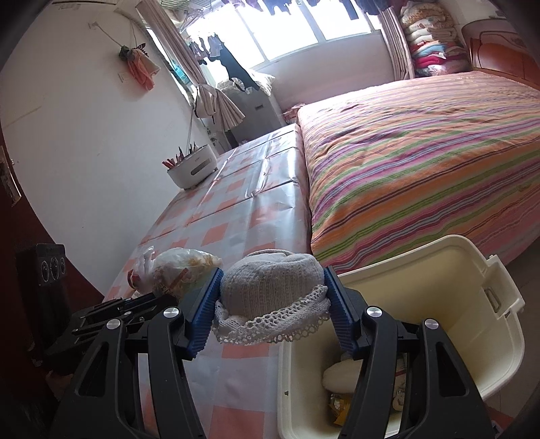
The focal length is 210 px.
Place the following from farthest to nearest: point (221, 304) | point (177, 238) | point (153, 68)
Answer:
point (153, 68) > point (177, 238) > point (221, 304)

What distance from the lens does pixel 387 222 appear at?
275 mm

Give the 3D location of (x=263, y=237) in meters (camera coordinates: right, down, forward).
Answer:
(-0.012, 0.026, 0.326)

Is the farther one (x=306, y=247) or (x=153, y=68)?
(x=153, y=68)

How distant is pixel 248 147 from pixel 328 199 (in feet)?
2.316

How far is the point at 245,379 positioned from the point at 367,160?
1.306ft

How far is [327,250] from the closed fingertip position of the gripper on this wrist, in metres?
0.185

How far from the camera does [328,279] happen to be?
0.333 feet

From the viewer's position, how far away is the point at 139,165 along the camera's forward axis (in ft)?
2.981

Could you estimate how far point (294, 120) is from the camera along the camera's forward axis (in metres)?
2.201

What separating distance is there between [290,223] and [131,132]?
109.1 centimetres

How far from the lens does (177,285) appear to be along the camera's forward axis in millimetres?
183

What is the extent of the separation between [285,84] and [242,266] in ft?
9.077

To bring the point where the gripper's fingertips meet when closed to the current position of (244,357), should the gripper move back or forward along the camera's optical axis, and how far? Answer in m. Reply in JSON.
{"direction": "forward", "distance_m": 0.046}

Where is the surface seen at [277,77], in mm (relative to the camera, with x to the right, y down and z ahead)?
(77, -1825, 2175)

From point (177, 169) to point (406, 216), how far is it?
783mm

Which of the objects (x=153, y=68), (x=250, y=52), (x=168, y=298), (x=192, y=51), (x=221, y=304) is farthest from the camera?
(x=250, y=52)

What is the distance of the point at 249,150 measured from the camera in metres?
0.898

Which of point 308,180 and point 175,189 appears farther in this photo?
point 175,189

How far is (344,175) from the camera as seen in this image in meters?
0.356

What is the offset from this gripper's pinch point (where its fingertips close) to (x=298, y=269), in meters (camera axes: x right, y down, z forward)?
(0.012, -0.013, -0.032)

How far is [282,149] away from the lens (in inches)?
26.43

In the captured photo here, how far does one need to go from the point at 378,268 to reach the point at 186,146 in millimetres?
1489

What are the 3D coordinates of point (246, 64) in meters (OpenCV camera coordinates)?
(-0.316, -2.012, 2.103)

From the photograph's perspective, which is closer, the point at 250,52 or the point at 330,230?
the point at 330,230

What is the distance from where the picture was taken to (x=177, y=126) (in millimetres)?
1291

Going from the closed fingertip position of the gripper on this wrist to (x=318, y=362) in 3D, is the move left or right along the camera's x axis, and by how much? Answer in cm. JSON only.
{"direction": "right", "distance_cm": 5.7}
